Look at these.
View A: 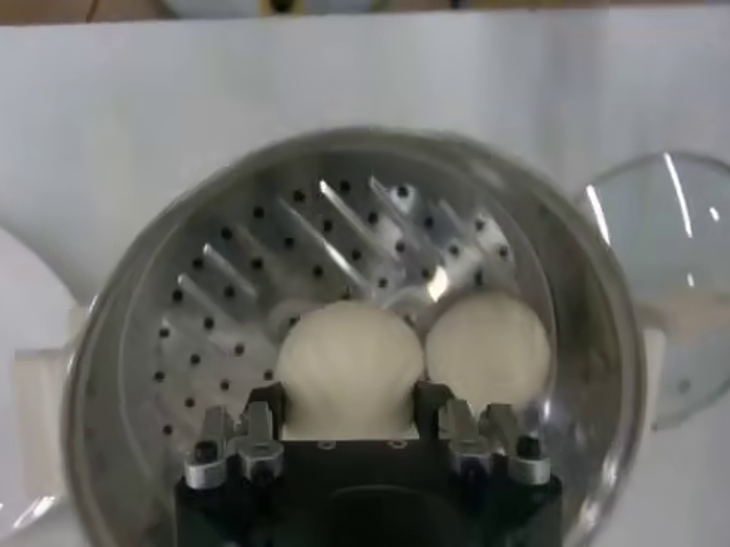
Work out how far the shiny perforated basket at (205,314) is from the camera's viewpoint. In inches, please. 11.3 inches
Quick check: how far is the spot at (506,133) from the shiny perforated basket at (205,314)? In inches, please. 12.8 inches
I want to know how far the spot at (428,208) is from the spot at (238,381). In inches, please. 6.2 inches
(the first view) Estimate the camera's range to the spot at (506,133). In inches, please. 18.2 inches
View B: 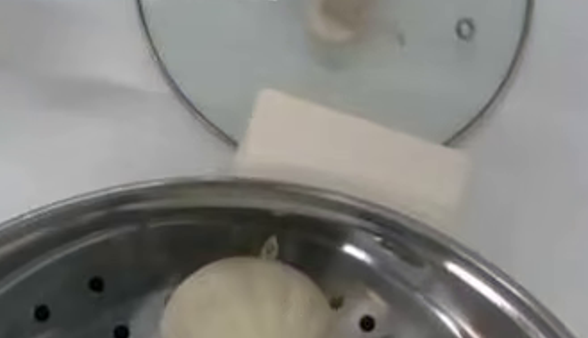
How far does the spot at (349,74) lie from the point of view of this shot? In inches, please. 16.6 inches
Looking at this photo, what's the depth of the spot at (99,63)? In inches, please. 15.8 inches
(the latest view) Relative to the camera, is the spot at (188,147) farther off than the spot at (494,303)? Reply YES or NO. YES
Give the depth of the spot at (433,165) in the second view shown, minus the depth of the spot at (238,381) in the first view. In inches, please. -3.3 inches
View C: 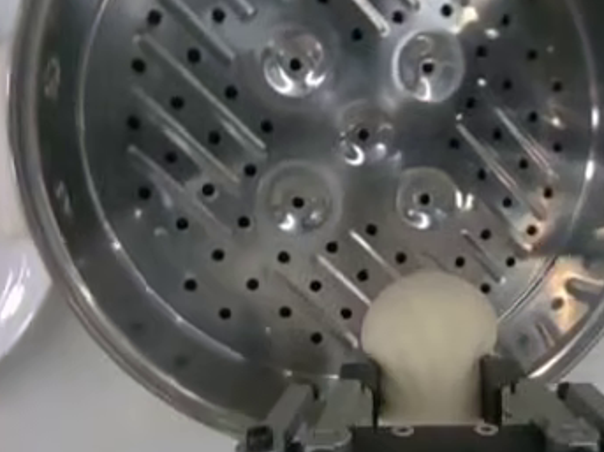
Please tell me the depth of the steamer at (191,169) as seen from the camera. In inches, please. 12.6 inches
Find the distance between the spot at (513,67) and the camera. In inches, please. 12.6 inches
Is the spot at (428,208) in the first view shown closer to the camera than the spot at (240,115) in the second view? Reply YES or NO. YES
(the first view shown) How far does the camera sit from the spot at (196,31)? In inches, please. 15.4 inches
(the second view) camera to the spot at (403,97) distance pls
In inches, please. 16.7 inches
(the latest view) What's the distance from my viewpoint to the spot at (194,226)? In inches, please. 12.9 inches
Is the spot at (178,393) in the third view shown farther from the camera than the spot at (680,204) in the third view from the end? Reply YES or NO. NO
